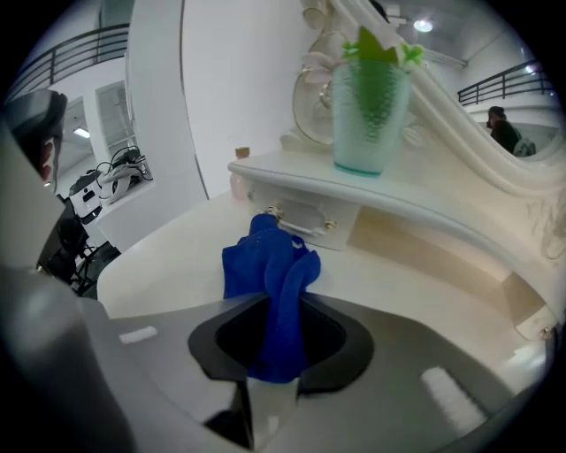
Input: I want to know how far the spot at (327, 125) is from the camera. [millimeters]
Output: About 169mm
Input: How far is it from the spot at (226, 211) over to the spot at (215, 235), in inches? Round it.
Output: About 3in
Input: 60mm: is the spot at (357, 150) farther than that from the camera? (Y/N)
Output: Y
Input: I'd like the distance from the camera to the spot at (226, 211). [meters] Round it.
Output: About 0.26m
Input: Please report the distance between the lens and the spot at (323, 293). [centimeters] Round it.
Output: About 13cm
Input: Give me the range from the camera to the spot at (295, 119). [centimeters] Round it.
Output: About 19cm
